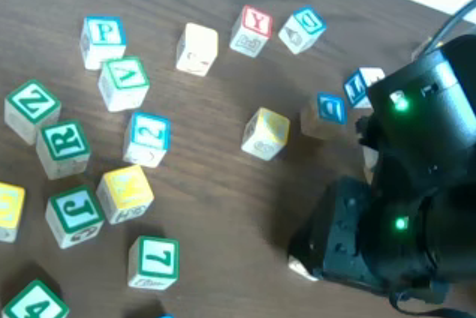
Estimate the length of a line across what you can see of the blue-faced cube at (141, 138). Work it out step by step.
Physical span ≈ 3.5 cm
Edges: (126, 135), (170, 145)
Apparent span = √((170 − 126)² + (145 − 135)²) = 45 px
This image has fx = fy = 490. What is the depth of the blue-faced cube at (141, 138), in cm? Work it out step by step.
Distance from the camera = focal length × physical span / apparent span = 490 × 3.5 / 45 = 38.1 cm
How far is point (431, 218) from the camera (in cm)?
26.2
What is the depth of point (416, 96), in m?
0.226
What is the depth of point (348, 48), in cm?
55.0
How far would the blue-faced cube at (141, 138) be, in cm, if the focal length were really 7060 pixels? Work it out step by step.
Distance from the camera = focal length × physical span / apparent span = 7060 × 3.5 / 45 = 549.1 cm
